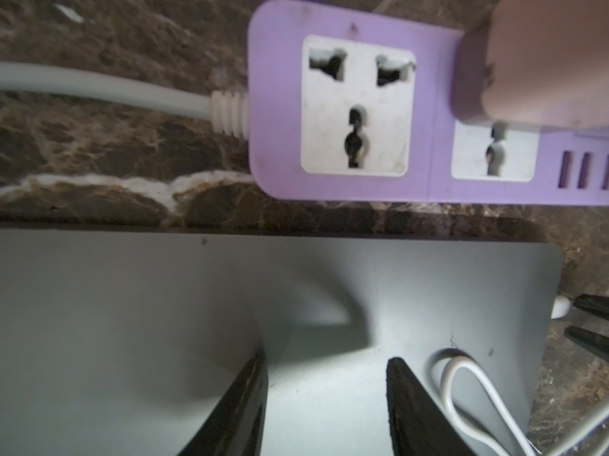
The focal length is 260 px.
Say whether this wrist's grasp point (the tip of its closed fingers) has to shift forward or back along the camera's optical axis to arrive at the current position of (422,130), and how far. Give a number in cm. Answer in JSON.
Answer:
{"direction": "back", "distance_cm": 1.9}

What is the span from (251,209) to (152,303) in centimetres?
4.5

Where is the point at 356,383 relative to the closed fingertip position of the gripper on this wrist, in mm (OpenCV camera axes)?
(15, 12, 12)

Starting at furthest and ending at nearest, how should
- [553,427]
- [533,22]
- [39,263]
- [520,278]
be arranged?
[553,427] → [520,278] → [39,263] → [533,22]

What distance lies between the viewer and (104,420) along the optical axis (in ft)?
0.312

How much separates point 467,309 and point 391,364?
49mm

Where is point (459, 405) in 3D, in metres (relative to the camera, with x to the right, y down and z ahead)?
(0.076, 0.081, 0.118)

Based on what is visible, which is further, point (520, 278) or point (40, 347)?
point (520, 278)

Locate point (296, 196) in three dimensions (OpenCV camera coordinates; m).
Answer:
(-0.002, -0.009, 0.075)

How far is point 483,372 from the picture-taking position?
0.381 feet

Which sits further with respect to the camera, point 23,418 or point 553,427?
point 553,427

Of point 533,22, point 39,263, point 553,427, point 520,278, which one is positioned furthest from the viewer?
point 553,427

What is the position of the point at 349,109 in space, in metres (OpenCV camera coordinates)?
(0.014, -0.033, 0.076)

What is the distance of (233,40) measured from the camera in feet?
0.306

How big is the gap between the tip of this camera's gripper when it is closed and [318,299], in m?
0.025

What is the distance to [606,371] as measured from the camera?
0.150 m

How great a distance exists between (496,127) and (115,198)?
0.132 m

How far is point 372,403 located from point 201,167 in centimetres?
11.6

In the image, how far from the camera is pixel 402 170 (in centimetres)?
7.8

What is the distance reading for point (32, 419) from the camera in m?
0.092

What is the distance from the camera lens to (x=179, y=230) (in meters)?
0.093

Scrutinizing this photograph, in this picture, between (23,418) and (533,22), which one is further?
(23,418)

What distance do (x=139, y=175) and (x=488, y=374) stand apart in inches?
6.76

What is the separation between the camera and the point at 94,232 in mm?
85

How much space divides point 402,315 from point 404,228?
36 millimetres

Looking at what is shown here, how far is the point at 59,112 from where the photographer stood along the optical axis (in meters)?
0.090

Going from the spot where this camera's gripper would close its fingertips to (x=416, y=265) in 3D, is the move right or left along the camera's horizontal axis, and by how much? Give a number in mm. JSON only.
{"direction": "right", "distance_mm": 39}
